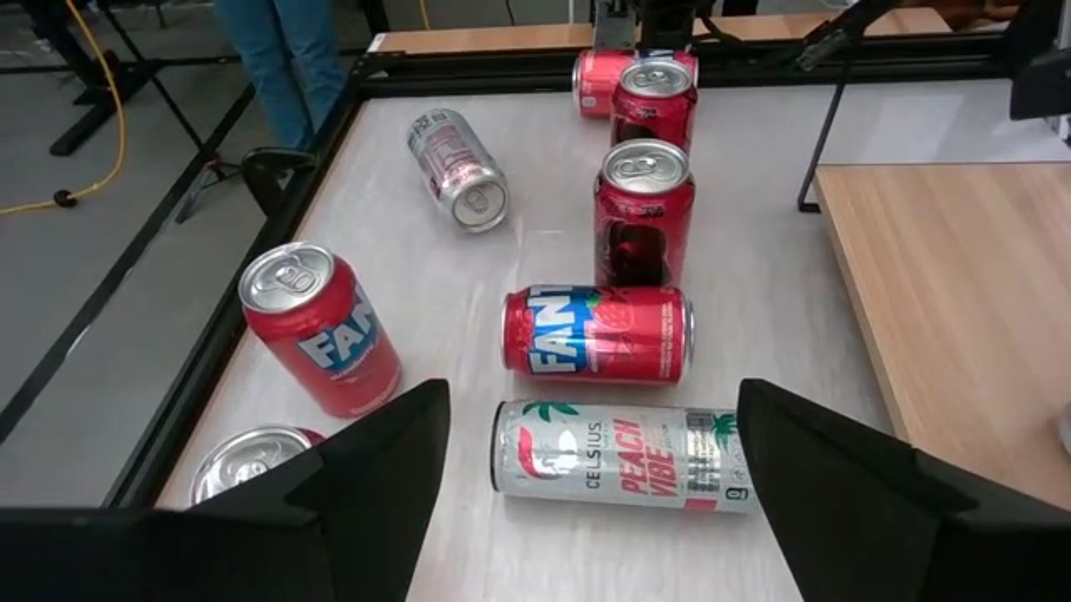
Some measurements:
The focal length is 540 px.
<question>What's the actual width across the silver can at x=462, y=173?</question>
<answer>Just about 5.6 cm.</answer>
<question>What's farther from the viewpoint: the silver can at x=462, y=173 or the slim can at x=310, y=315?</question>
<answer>The silver can is the more distant one.</answer>
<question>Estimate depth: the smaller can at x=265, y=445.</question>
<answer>I'd estimate 24.0 cm.</answer>
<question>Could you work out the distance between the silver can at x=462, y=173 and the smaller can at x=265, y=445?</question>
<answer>That's roughly 28.0 cm.</answer>
